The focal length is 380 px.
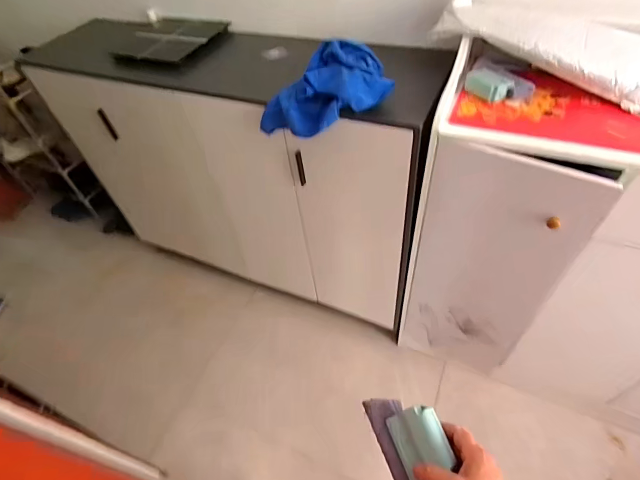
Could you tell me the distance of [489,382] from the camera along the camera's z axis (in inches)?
50.73

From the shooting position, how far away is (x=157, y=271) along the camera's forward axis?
1923 mm

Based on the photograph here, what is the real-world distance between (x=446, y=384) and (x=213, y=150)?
1112 mm

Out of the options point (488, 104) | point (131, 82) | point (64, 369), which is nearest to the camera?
point (488, 104)

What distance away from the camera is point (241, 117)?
1.10 meters

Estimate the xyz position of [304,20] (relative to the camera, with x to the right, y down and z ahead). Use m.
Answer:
(-0.048, -0.691, 1.181)

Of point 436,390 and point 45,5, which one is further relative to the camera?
point 45,5

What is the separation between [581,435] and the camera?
1.21 meters

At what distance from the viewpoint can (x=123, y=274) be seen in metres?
1.95

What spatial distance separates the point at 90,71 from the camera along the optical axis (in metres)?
1.06

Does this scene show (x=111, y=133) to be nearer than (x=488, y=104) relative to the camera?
No

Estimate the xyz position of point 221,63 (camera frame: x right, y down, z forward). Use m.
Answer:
(-0.279, -0.500, 1.063)

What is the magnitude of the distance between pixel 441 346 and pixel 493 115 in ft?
2.93

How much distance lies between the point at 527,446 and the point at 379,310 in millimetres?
636

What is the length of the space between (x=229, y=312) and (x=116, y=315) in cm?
54.6

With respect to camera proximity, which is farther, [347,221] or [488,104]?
[347,221]

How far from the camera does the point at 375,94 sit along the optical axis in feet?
2.36

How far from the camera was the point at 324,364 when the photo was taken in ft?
4.82

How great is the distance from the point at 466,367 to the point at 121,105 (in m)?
1.40

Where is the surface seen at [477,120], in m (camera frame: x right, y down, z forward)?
(0.295, -0.224, 0.706)

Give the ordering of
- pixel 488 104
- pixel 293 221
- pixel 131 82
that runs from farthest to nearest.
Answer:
1. pixel 293 221
2. pixel 131 82
3. pixel 488 104

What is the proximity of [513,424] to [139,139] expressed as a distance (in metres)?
1.53

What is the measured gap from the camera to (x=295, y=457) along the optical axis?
4.216ft
